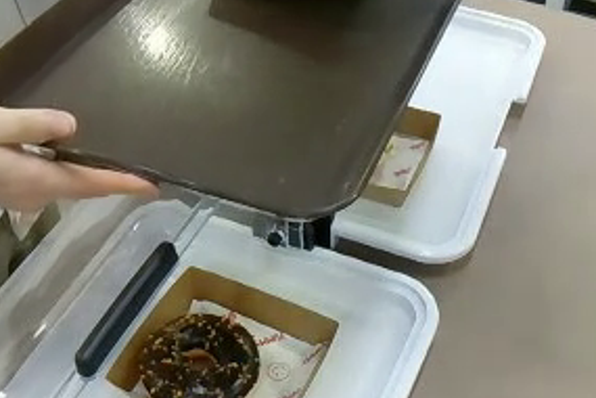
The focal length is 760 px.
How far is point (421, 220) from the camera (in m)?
0.717
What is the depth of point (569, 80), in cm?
89.6
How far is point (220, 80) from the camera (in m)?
0.516
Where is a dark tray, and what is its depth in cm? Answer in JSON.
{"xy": [256, 97], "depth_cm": 50.0}
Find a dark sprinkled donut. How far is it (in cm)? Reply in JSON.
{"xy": [199, 365], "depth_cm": 57.8}
